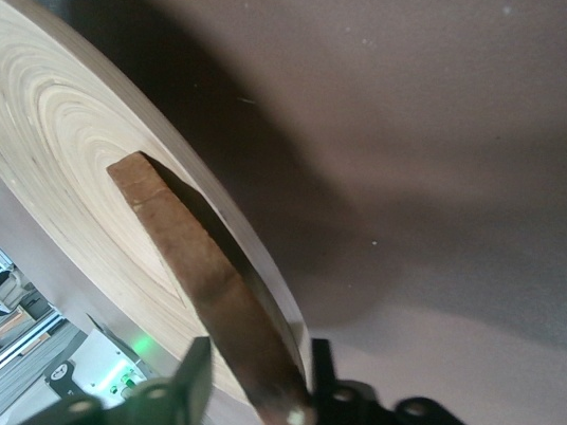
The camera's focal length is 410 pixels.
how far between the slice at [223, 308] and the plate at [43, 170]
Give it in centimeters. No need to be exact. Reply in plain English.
The slice at [223, 308] and the plate at [43, 170] sit about 25cm from each other.
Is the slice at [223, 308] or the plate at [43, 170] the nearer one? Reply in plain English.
Of the slice at [223, 308] and the plate at [43, 170], the camera is closer to the slice.
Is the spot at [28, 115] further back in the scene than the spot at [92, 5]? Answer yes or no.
yes
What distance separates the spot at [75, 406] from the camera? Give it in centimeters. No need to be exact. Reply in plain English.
The image puts the spot at [75, 406] at a depth of 11cm.
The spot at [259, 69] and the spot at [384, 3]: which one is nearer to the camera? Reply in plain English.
The spot at [259, 69] and the spot at [384, 3] differ in depth, and the closer of them is the spot at [384, 3].
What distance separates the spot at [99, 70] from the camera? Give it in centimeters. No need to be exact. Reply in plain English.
The camera depth at the spot at [99, 70] is 13cm.
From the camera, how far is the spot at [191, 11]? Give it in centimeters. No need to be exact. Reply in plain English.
From the viewpoint of this photo, the spot at [191, 11] is 15cm away.
